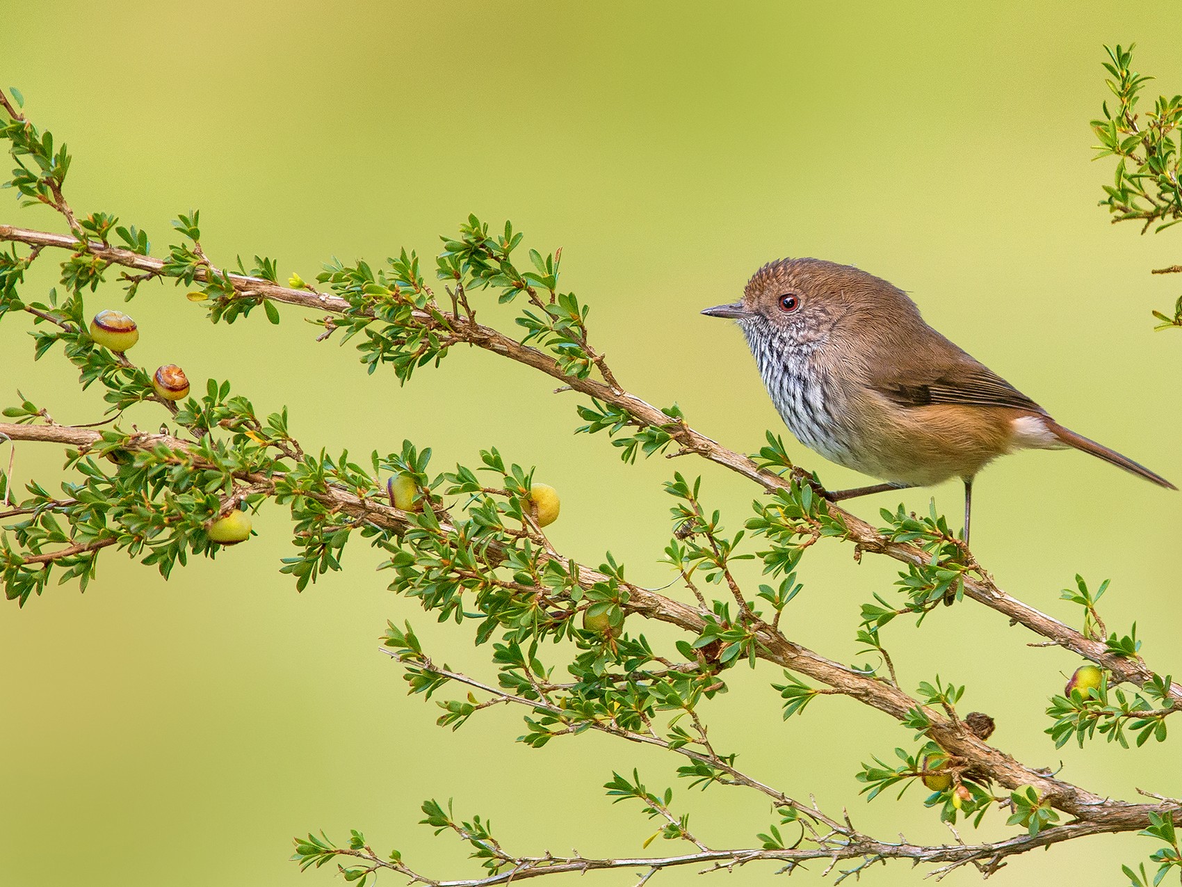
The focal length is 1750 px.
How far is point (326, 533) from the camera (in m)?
0.255
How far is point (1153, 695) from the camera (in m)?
0.256
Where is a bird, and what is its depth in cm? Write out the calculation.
Location: (885, 382)
Edge pixels: (717, 306), (1174, 486)
Size in pixels = √((1174 − 717)² + (486 − 306)²) = 491 px
Physical size ≈ 9.6 cm
Depth = focal length × physical size / size in pixels = 1750 × 9.6 / 491 = 34.2 cm
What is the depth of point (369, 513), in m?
0.256
